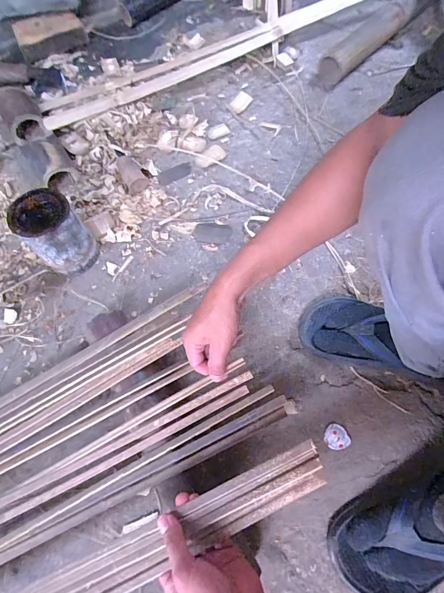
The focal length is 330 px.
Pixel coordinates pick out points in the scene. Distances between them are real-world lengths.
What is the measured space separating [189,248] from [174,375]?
274 millimetres

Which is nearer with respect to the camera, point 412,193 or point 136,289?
point 412,193

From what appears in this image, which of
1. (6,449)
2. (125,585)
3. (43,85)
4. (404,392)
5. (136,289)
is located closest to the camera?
(125,585)

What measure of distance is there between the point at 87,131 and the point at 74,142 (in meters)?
0.04

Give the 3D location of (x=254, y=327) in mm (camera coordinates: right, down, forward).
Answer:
(58, 56, 596)

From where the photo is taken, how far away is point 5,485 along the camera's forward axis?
0.51 meters

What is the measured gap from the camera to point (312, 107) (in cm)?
79.8

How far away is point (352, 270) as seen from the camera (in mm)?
639

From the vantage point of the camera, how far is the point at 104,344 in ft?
1.68

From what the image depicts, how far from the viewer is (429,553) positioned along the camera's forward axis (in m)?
0.42

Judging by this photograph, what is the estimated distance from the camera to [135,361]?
0.50 m

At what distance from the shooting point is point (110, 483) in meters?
0.46

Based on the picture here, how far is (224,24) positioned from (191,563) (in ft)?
3.89

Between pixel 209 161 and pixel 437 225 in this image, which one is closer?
pixel 437 225

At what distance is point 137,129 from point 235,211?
30.8 centimetres

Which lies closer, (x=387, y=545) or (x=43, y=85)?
(x=387, y=545)

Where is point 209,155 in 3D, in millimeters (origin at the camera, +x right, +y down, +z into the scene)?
(-28, -313, 730)

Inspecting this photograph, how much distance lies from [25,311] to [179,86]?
655mm

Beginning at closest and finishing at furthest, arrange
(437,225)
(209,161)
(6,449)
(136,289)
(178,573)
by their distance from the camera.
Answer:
1. (437,225)
2. (178,573)
3. (6,449)
4. (136,289)
5. (209,161)

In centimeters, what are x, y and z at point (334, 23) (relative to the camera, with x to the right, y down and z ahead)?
(31.0, -75.1, 89.7)

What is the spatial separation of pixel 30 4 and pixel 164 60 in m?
0.37

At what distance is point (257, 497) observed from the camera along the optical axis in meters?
0.37

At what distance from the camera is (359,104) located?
2.639 feet
